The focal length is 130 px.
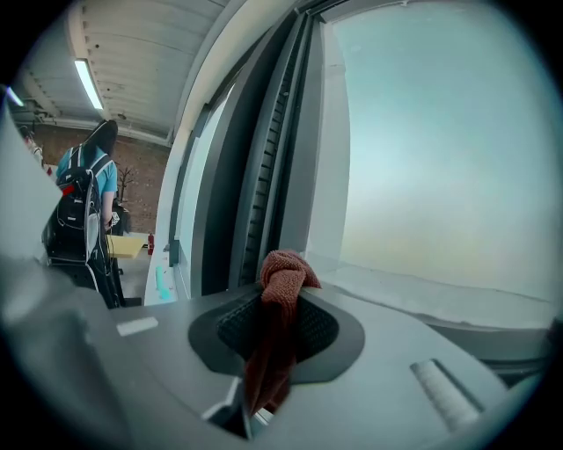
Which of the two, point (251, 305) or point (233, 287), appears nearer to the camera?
point (251, 305)

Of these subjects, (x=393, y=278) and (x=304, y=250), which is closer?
(x=393, y=278)

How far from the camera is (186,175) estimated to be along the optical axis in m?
1.363

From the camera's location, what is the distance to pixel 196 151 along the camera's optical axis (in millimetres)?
1249

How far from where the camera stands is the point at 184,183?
136.4 cm

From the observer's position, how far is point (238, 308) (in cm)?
6.4

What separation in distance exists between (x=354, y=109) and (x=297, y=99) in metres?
0.080

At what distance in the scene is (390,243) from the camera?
0.353 ft

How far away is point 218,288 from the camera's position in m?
0.141

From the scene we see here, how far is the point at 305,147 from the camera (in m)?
0.152

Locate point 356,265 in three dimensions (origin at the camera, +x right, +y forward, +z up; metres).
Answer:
(0.080, 0.128, -0.048)

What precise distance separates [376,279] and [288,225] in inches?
4.30

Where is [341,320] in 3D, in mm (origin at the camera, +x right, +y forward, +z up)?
(30, 55, -50)

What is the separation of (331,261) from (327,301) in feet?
0.273

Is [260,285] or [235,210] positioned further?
[235,210]

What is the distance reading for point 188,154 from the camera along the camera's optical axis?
1398mm

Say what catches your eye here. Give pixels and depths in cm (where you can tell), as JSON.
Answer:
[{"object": "cloth", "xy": [282, 275], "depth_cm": 9.1}, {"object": "backpack", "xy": [84, 202]}]

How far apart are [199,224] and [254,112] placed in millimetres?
159
